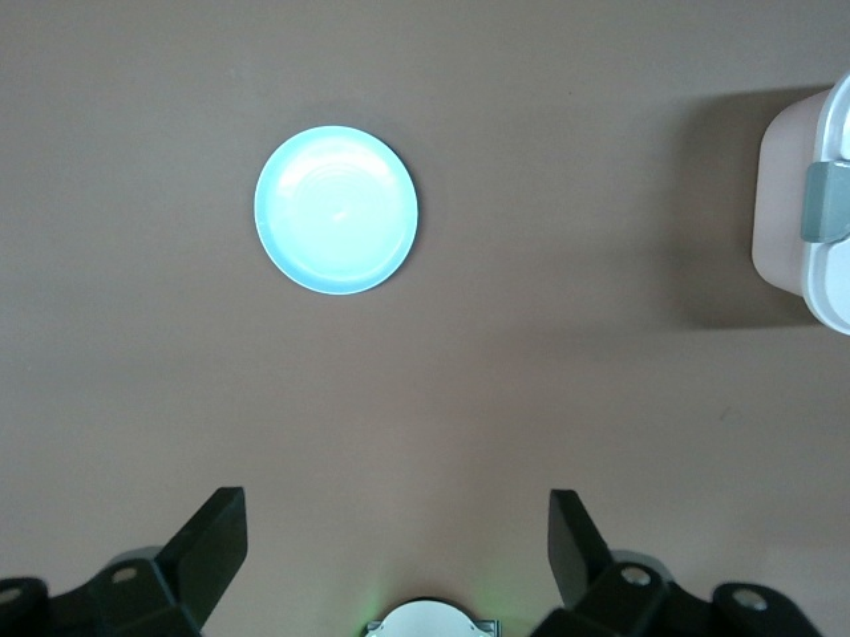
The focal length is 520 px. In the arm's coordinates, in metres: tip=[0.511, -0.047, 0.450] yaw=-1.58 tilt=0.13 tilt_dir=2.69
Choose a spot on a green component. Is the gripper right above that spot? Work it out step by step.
Green component: pixel (828, 178)
Spot straight below the gripper: (441, 298)
Error right in the image: about 0.316 m
Error up in the image: about 0.119 m
Image right, in the arm's axes = (cos(yaw), sin(yaw)) = (cos(-1.58), sin(-1.58)) = (-0.009, -1.000)
Image up, in the arm's axes = (-sin(yaw), cos(yaw)) = (1.000, -0.009)
Move = error right * image right + error up * image up = 0.316 * (-0.009, -1.000) + 0.119 * (1.000, -0.009) = (0.116, -0.317) m
Target = tip + move = (0.511, -0.047) + (0.116, -0.317) = (0.627, -0.364) m
Distance to move = sqrt(0.116^2 + (-0.317)^2) = 0.338 m
Lined up (within 0.02 m)? 0.338 >= 0.02, so no
